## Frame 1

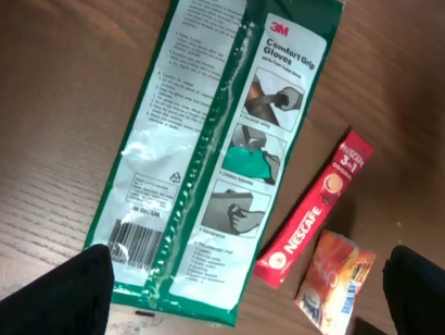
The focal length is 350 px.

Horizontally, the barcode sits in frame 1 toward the left.
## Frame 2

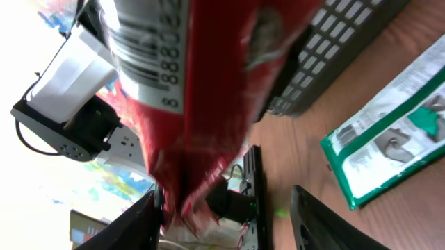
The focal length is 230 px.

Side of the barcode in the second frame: right.
